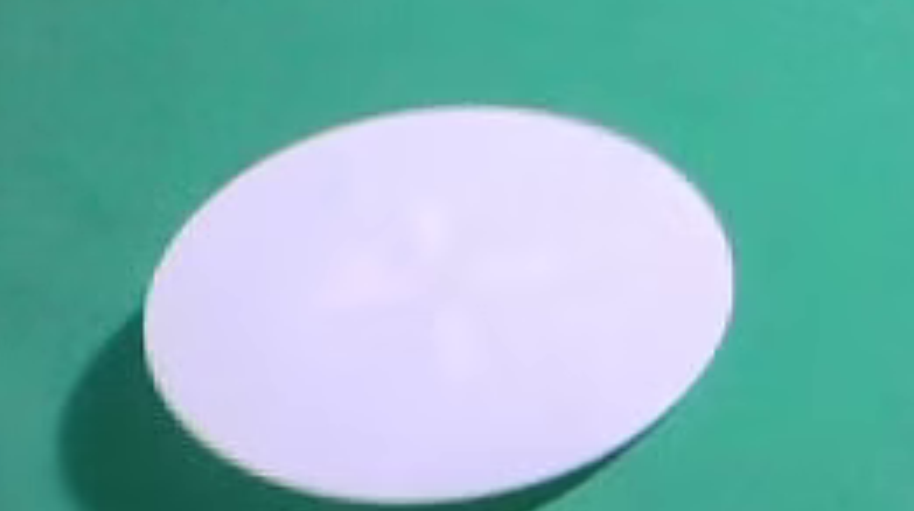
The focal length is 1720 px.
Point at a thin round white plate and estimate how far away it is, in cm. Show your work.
Position in the image: (435, 306)
Edge pixels: (148, 306), (730, 306)
Apparent size = 730 - 148 = 582 px
True size ≈ 11.7 cm
Distance from the camera = focal length * true size / apparent size = 1720 * 11.7 / 582 = 34.6 cm
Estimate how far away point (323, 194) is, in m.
0.372
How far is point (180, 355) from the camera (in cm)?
33.7
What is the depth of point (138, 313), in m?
0.373
